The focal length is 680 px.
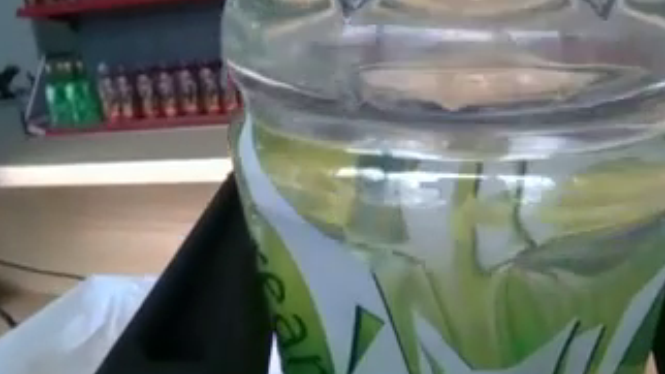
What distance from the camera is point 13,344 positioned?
0.429 m

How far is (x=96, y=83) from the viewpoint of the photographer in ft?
6.840

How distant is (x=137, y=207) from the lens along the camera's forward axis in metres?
0.699

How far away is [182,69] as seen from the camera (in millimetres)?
1963

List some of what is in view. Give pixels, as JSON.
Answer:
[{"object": "bottle", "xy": [469, 224]}]

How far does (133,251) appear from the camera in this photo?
0.721 m

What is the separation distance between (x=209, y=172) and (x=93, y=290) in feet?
0.394

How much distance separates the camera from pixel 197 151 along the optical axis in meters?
0.551

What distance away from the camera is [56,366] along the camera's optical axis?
17.88 inches

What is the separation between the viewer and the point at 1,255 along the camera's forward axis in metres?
0.787

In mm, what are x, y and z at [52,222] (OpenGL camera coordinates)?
(-291, -37, -747)

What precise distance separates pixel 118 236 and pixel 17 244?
0.442 ft

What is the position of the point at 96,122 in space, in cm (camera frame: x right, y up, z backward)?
(-69.9, 19.2, -211.0)
